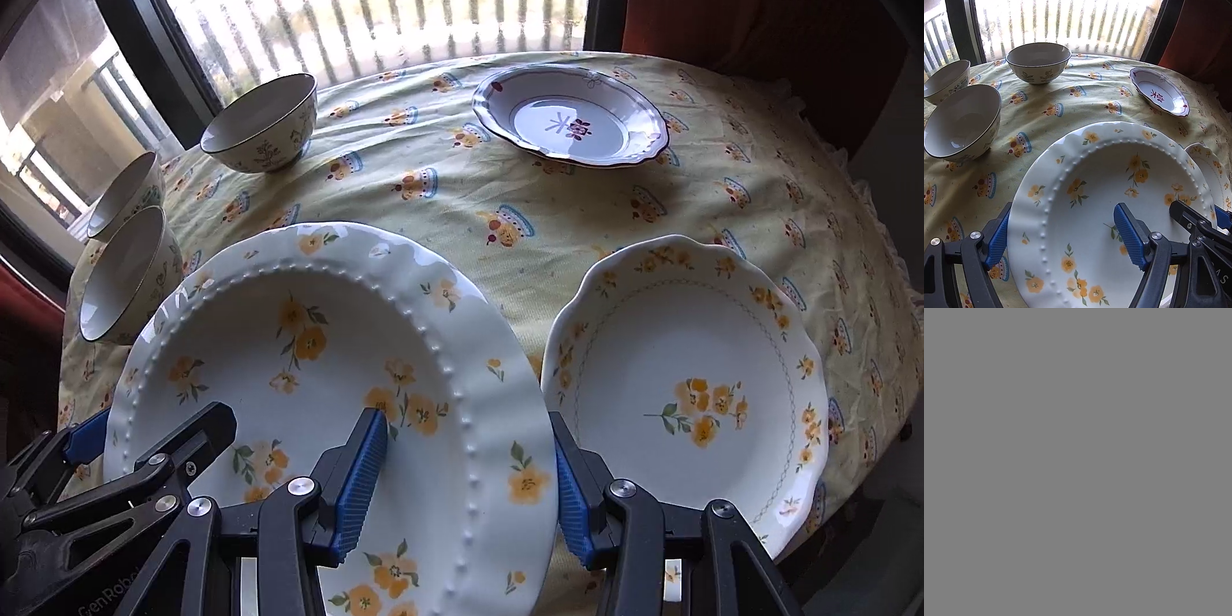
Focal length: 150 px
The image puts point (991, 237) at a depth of 2.6 inches.
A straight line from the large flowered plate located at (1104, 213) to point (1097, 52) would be 27.1 inches long.
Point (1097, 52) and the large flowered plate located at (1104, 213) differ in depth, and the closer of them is the large flowered plate located at (1104, 213).
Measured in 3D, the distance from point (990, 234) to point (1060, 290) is 2.3 inches.
